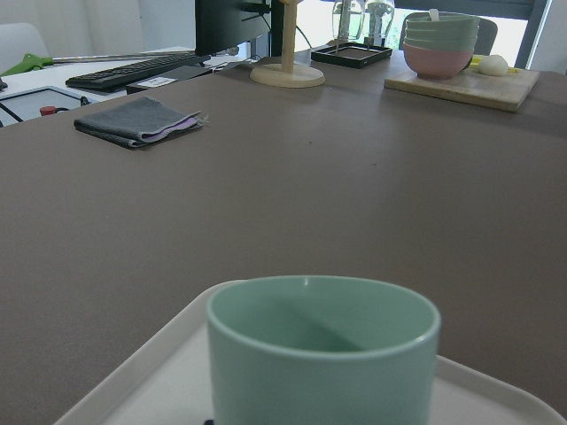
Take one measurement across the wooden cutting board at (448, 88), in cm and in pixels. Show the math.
Physical size ≈ 26.4 cm
Edge pixels: (386, 87), (530, 90)
Apparent size = √((530 - 386)² + (90 - 87)²) = 144 px
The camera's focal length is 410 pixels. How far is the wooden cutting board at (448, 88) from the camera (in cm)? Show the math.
Distance = focal length · physical size / apparent size = 410 · 26.4 / 144 = 75.2 cm
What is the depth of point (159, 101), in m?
0.606
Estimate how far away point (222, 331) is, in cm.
13.0
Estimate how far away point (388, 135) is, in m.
0.571
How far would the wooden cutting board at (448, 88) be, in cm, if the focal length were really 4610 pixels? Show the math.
Distance = focal length · physical size / apparent size = 4610 · 26.4 / 144 = 845.2 cm
